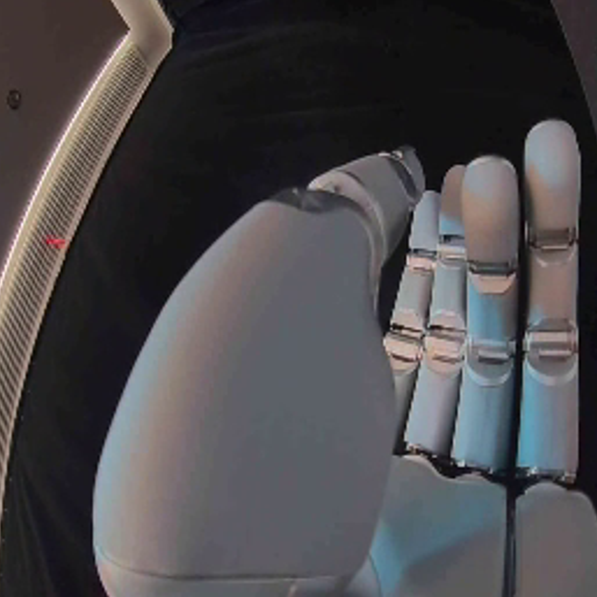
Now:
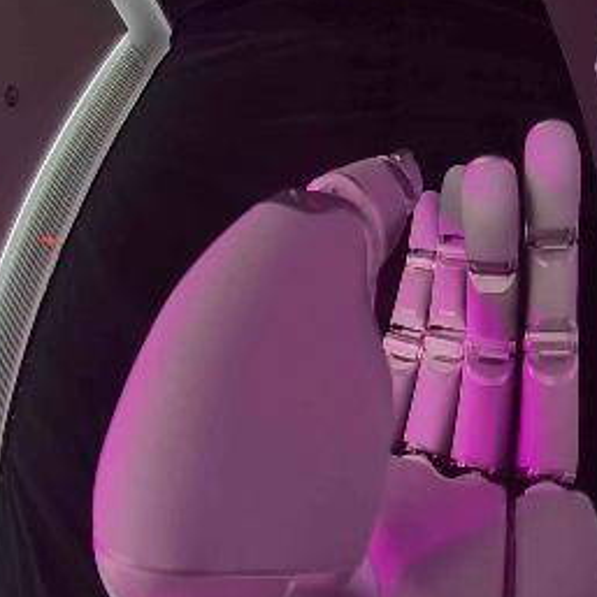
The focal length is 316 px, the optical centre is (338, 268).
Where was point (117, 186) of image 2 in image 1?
[121, 186]
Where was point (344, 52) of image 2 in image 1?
[346, 45]
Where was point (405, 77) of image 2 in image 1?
[407, 69]
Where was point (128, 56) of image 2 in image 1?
[131, 56]
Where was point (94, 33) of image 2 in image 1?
[95, 34]
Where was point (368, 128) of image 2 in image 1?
[371, 121]
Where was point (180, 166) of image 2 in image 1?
[183, 164]
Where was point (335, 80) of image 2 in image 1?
[337, 73]
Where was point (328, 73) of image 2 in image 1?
[330, 67]
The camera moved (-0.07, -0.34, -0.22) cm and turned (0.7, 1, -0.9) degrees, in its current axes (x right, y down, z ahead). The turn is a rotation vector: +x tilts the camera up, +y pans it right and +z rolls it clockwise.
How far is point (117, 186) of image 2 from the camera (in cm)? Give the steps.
In image 1: (121, 186)
Lens distortion: too large to triangulate
Estimated depth ≈ 106.3 cm
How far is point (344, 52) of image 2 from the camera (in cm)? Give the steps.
In image 1: (346, 45)
Lens distortion: too large to triangulate
Estimated depth ≈ 92.0 cm
